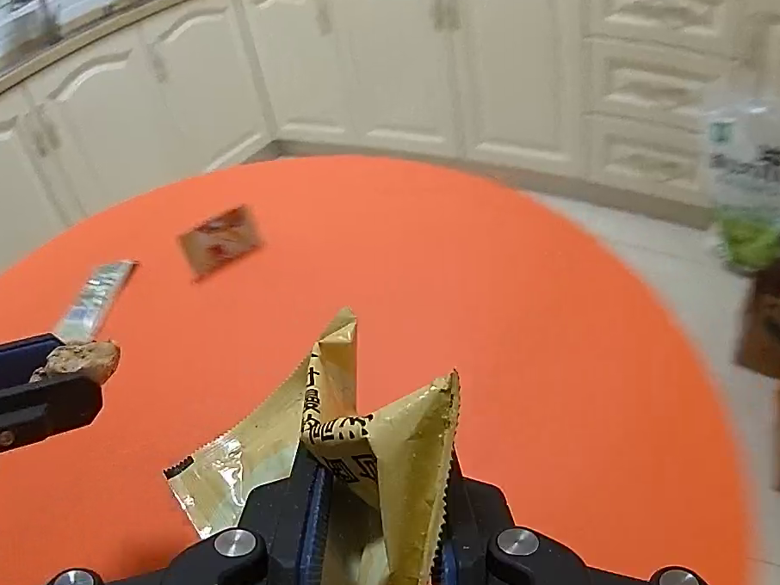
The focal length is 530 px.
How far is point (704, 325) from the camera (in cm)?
109.8
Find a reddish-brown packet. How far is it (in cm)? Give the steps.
Location: (221, 242)
Edge pixels: (185, 259), (255, 223)
Size in pixels = √((255 - 185)² + (259 - 223)²) = 79 px
Physical size ≈ 5.2 cm
Distance = focal length × physical size / size in pixels = 530 × 5.2 / 79 = 34.9 cm
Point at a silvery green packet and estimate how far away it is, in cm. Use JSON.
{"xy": [96, 293], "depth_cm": 33.3}
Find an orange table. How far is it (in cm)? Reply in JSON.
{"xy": [548, 315], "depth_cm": 24.9}
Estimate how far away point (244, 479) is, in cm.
13.0
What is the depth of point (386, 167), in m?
0.384
